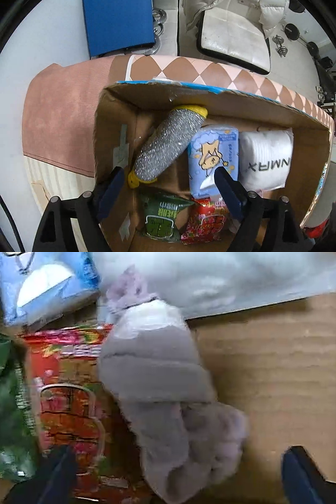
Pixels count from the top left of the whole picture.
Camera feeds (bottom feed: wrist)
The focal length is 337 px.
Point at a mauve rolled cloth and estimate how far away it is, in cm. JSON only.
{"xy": [169, 406], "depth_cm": 13.5}
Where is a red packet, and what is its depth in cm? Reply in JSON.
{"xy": [77, 411], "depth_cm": 18.2}
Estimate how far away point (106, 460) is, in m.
0.18
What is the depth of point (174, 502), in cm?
15.1
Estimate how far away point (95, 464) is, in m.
0.18
